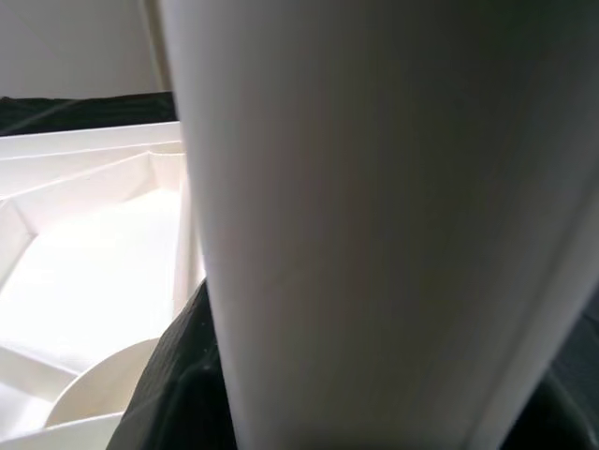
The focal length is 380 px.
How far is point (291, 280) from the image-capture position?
0.06m

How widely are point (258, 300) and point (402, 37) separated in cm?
4.3

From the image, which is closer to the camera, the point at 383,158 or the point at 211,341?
the point at 383,158

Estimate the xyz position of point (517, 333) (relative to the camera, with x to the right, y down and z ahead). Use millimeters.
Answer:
(36, 18, 62)

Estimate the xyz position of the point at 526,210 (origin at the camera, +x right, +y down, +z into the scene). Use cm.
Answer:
(3.0, -0.1, 5.1)

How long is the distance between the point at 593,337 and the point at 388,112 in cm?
5.5

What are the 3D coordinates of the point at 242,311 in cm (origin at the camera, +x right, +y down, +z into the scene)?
(-1.0, 1.6, 6.5)

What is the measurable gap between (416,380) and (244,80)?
0.179 feet

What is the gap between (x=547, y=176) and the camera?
0.05 meters

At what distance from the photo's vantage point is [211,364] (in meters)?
0.06

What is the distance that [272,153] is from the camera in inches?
2.02

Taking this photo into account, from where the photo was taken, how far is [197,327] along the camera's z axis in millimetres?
69

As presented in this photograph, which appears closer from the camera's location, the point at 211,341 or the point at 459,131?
the point at 459,131

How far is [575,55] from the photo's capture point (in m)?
0.04

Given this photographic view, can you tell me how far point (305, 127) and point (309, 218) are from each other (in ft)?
0.04

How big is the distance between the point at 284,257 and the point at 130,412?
37 mm

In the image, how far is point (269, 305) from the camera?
6.2cm

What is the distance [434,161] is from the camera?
4.6 centimetres

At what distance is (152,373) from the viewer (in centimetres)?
6.5
